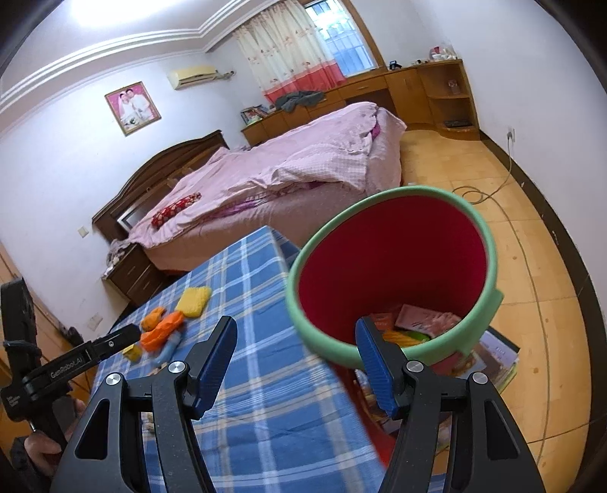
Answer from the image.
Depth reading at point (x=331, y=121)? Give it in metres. 1.55 meters.
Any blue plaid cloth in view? Yes.
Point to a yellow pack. (x=194, y=300)
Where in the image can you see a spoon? Can't see any spoon.
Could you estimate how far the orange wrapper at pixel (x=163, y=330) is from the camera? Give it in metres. 0.31 meters.
